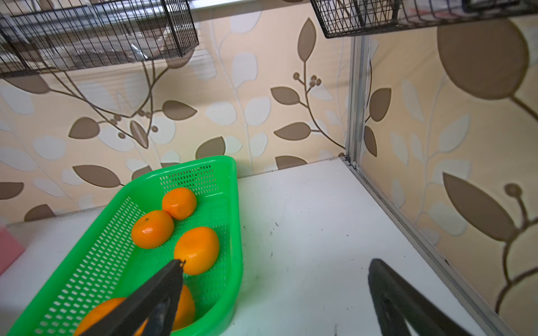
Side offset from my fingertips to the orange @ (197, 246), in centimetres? Around 13.5 cm to the left.
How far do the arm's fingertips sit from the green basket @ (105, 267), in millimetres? 395 mm from the fingertips.
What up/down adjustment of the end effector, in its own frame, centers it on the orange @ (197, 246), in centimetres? The TCP, moving up or down in the gripper's frame to center on the orange @ (197, 246), needs to go 17.7 cm down.
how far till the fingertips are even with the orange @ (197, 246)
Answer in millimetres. 169 mm more.
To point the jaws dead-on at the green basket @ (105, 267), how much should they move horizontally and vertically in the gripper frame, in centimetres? It's 29.6 cm to the left and 21.0 cm down in the gripper's frame.
